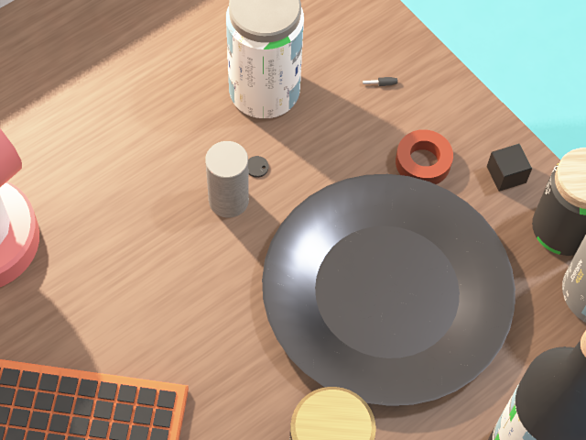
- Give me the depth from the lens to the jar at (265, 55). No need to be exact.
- About 120 cm.
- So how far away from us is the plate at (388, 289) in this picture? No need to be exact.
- About 121 cm.
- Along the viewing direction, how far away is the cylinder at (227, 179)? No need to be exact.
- About 118 cm.
